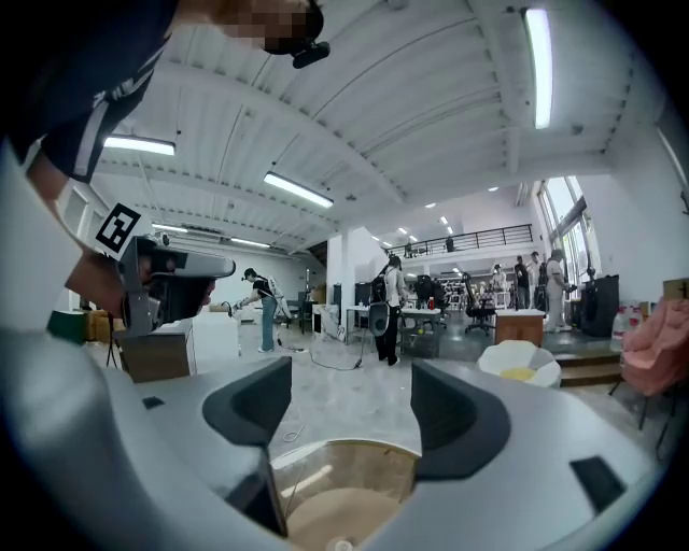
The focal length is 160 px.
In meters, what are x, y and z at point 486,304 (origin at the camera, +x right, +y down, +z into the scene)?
(2.449, 0.479, 2.335)

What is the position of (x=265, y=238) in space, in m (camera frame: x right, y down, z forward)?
(-2.538, -1.195, 4.624)

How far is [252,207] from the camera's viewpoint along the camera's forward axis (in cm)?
317.9

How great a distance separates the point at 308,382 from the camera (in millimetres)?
1729

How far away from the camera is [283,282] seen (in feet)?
18.970

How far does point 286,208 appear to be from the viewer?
3239mm

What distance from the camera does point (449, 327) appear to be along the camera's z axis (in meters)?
3.146

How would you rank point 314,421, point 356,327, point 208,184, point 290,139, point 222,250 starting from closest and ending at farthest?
point 314,421
point 290,139
point 208,184
point 356,327
point 222,250

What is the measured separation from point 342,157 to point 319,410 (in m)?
2.848

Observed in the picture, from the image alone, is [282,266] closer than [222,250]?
No

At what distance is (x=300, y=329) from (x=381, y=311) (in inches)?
131.84

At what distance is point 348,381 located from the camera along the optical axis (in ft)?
5.881

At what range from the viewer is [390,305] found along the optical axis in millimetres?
2181

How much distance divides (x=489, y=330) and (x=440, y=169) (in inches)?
119.17

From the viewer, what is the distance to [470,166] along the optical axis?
1859mm

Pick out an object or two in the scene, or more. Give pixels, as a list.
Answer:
- container [350,490]

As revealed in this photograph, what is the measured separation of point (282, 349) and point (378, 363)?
5.929ft

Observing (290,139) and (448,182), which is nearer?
(290,139)
